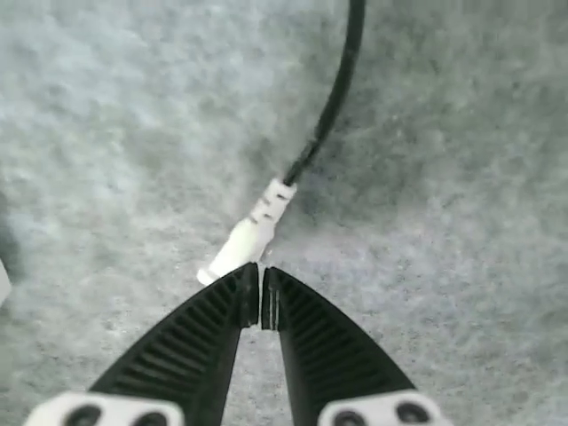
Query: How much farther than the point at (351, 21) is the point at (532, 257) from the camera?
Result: Something like 32 mm.
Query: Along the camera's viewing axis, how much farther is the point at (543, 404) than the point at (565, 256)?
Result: Roughly 45 mm farther from the camera.
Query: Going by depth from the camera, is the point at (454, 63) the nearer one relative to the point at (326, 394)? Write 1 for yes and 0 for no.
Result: 0
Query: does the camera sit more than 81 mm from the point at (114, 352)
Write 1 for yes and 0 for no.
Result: 1
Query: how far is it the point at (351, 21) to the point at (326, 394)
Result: roughly 92 mm
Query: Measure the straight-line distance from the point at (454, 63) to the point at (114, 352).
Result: Just about 175 mm.
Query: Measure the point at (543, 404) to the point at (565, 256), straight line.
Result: Just about 89 mm.
